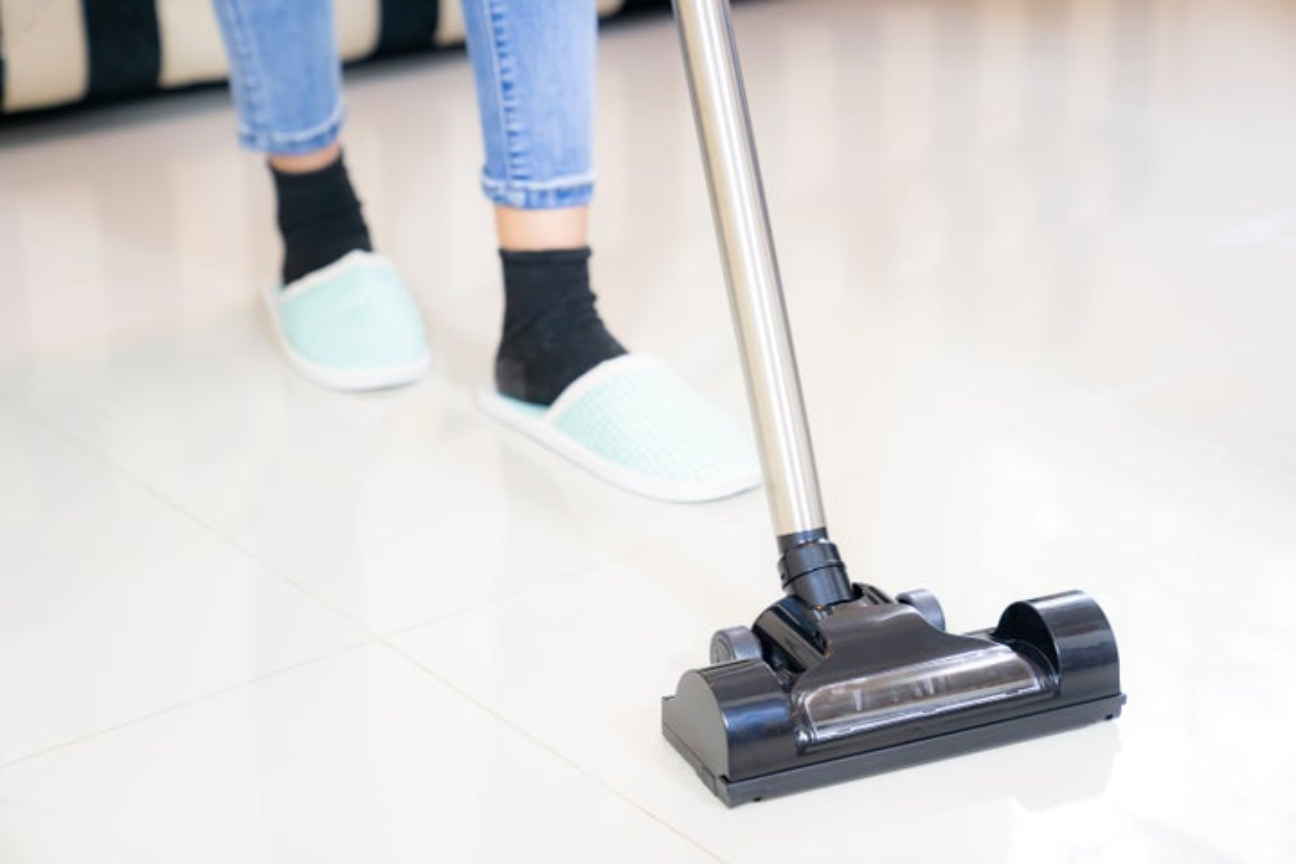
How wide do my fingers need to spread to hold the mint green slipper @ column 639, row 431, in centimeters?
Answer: Probably around 10 cm.
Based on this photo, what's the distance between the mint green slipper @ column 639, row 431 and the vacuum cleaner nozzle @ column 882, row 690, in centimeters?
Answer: Best guess: 45 cm.
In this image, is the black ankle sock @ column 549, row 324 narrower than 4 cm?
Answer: no
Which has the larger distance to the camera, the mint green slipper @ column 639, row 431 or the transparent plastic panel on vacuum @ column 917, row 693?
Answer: The mint green slipper is deeper.
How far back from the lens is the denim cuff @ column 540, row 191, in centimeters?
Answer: Maybe 203 cm.
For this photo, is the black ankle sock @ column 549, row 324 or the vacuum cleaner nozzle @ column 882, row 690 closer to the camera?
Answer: The vacuum cleaner nozzle is closer.
